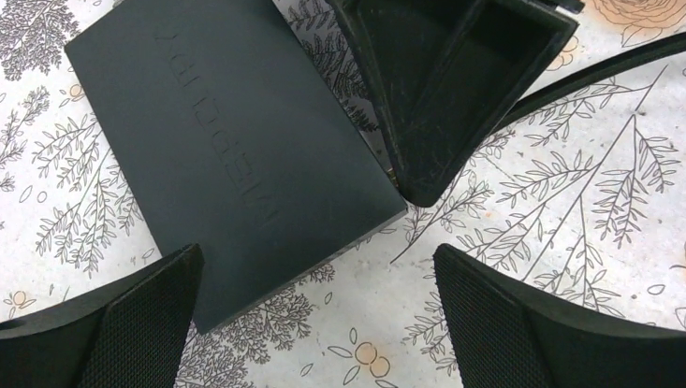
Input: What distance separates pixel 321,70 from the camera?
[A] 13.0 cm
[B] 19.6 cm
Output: B
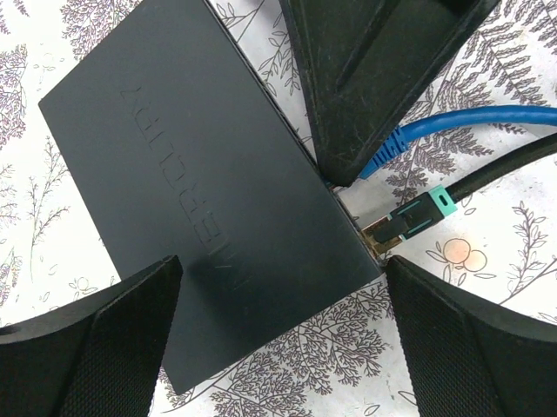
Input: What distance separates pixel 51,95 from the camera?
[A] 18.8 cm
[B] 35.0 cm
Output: A
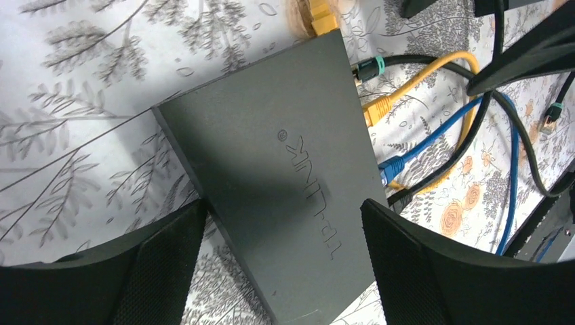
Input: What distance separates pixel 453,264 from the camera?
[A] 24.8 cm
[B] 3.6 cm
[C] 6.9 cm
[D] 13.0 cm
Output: C
